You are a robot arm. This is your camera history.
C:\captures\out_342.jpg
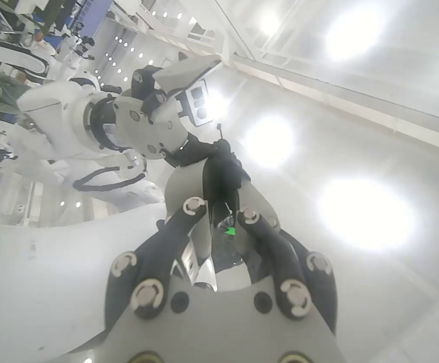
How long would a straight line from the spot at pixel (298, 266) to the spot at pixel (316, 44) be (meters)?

5.70m

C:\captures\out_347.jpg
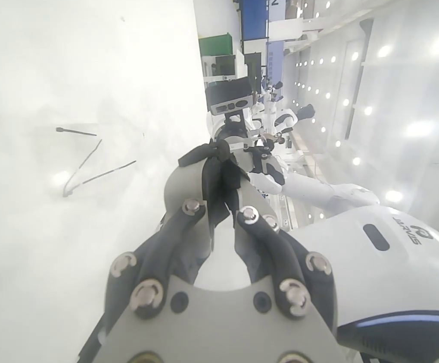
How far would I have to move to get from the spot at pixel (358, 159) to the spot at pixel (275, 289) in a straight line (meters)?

6.49m

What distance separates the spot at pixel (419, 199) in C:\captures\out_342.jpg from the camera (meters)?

3.10m

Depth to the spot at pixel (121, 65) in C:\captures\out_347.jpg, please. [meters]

0.33m

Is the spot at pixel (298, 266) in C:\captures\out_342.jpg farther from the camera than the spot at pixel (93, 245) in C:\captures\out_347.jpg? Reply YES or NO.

NO

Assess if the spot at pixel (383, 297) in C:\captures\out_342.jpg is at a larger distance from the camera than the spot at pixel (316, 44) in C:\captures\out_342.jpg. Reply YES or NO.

NO

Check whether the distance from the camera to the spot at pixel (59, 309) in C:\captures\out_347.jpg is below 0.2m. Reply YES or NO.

NO

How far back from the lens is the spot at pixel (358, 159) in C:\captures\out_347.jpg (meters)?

5.21m

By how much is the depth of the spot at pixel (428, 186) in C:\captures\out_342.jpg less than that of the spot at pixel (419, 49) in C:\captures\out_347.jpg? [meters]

0.50m

